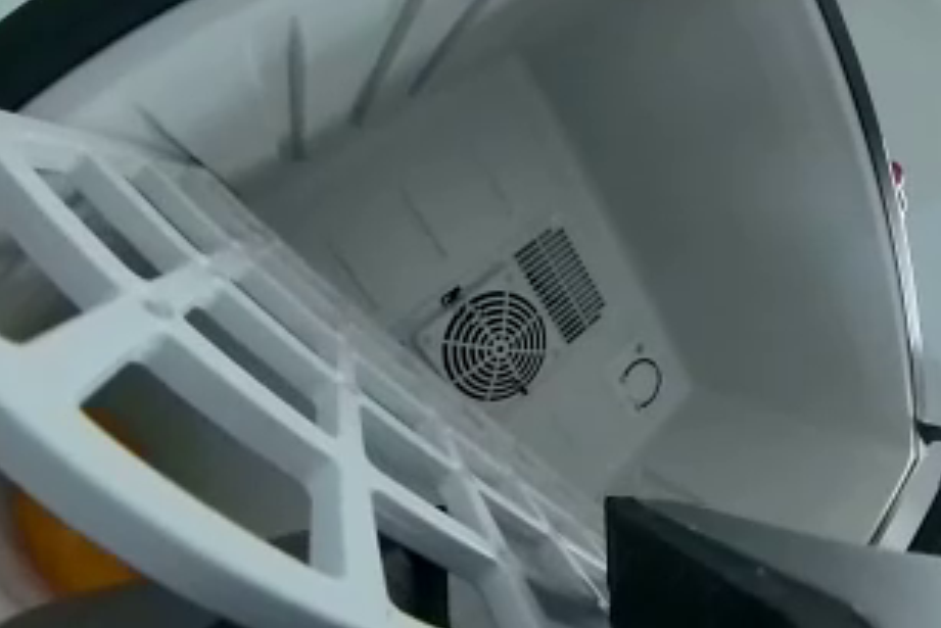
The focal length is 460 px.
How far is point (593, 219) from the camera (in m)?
0.37
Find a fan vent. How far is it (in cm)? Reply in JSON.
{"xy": [553, 261], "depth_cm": 35.5}
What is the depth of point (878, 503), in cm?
24.5
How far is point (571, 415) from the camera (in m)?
0.37
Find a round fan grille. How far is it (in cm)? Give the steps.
Pixel: (491, 344)
Edges: (493, 292), (493, 399)
Size in the image = 399 - 292 = 107 px
Physical size ≈ 8.2 cm
Depth = focal length · physical size / size in the image = 460 · 8.2 / 107 = 35.3 cm
